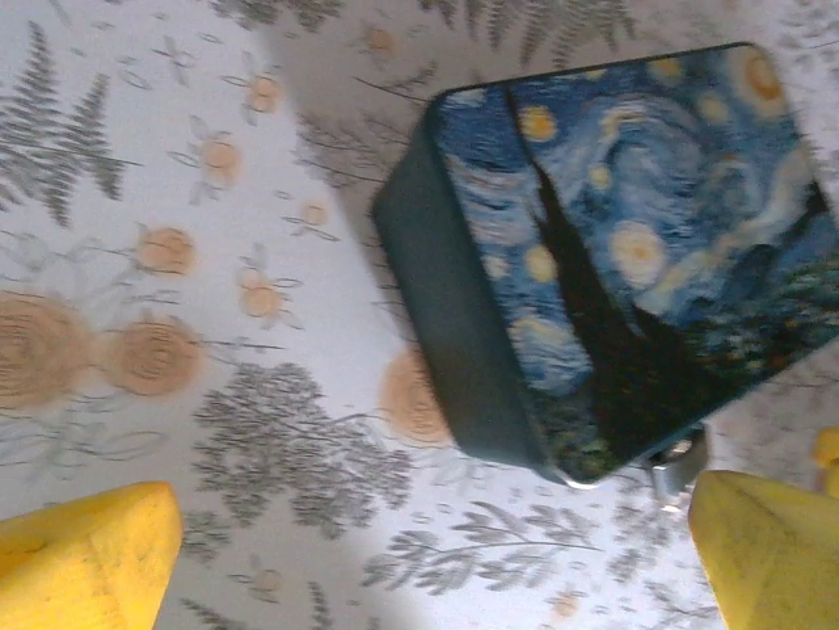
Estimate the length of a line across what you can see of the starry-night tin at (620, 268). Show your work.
True size ≈ 12.8 cm
Edges: (551, 74), (680, 437)
Apparent size = √((680 - 551)² + (437 - 74)²) = 385 px
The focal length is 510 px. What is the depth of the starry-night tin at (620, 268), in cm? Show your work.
Depth = focal length · true size / apparent size = 510 · 12.8 / 385 = 17.0 cm
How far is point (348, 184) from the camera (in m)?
0.220
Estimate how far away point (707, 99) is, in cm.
19.8
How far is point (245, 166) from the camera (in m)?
0.206
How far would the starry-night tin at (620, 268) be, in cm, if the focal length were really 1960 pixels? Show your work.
Depth = focal length · true size / apparent size = 1960 · 12.8 / 385 = 65.2 cm
